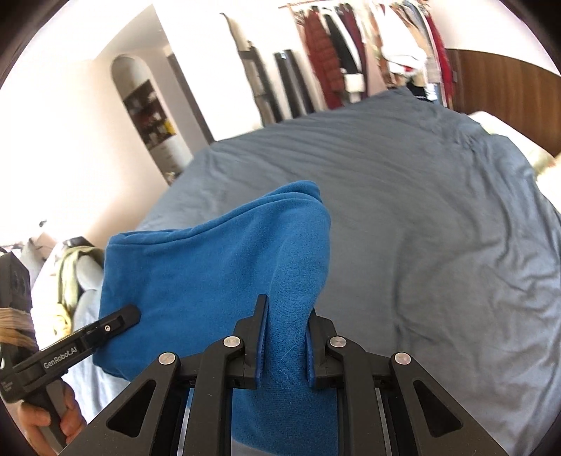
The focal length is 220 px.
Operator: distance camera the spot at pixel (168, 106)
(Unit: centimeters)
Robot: Approximately 225.4 centimeters
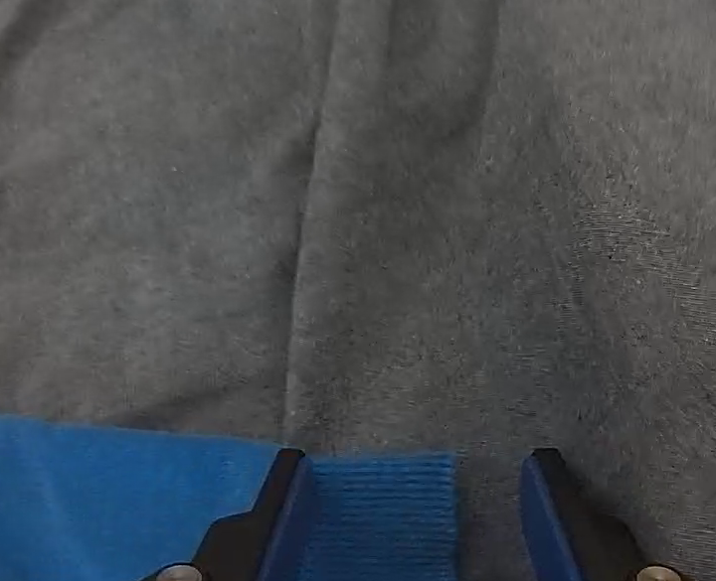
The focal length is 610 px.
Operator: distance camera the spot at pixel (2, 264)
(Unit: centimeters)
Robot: Approximately 18.0 centimeters
